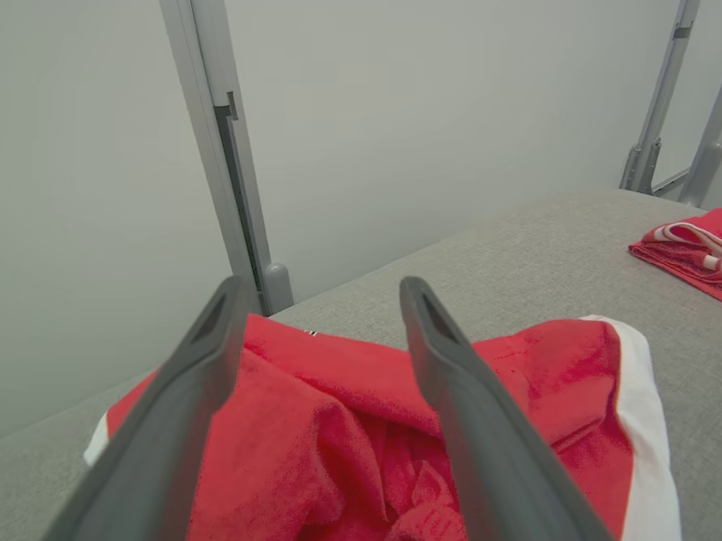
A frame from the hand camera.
| the point at <610, 145> distance from lens (centimetres) | 100 |
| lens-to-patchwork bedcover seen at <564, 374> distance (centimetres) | No patchwork bedcover in this image |
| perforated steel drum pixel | Perforated steel drum not visible |
| grey post position in the image | <224, 144> |
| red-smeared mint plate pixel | Red-smeared mint plate not visible |
